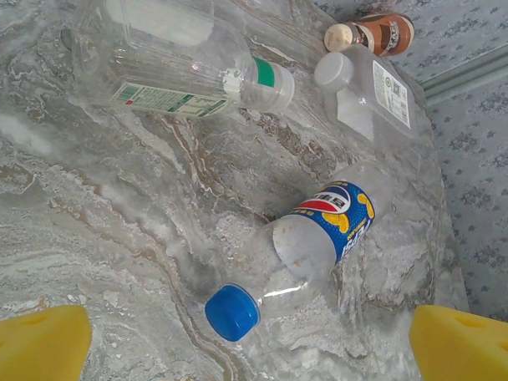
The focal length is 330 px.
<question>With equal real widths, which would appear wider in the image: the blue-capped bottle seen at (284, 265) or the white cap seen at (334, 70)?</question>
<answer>the blue-capped bottle</answer>
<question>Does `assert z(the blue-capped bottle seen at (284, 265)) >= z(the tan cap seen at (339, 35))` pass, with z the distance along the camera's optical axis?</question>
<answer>no</answer>
